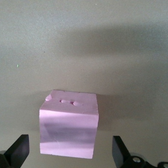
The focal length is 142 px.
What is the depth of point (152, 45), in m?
0.176
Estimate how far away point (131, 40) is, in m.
0.175
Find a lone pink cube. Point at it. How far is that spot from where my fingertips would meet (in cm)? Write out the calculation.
Where the fingertips would meet: at (71, 142), depth ≈ 16.4 cm
Lone pink cube: at (68, 124), depth ≈ 15.2 cm
Ahead = object depth − fingertip depth = 15.2 − 16.4 = -1.2 cm
Right of the fingertips ≈ -0.2 cm
Down from the fingertips ≈ -2.5 cm
Straight-line distance = √(ahead² + right² + down²) = √((-1.2)² + (-0.2)² + (-2.5)²) = 2.8 cm
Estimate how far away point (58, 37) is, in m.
0.179
